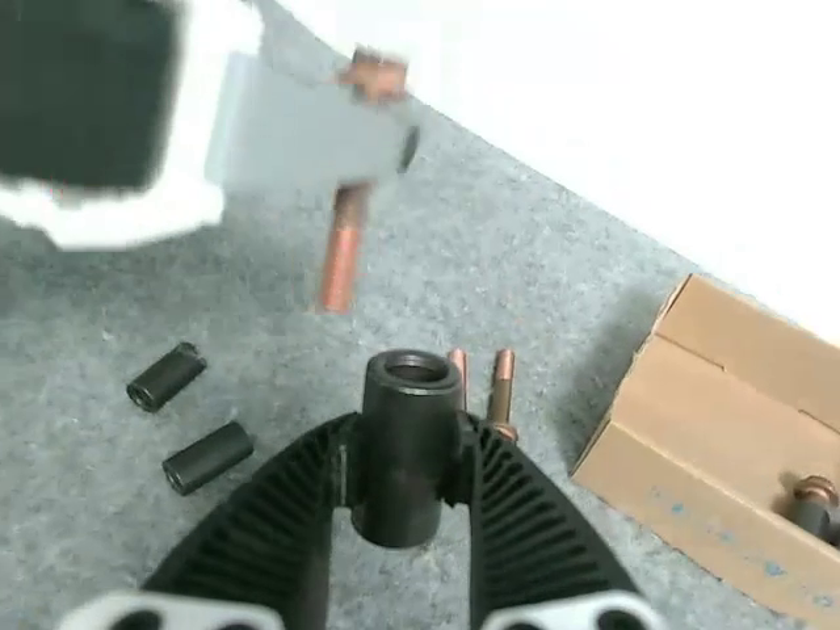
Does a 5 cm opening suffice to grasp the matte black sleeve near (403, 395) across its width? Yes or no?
yes

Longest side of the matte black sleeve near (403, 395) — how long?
4.0 cm

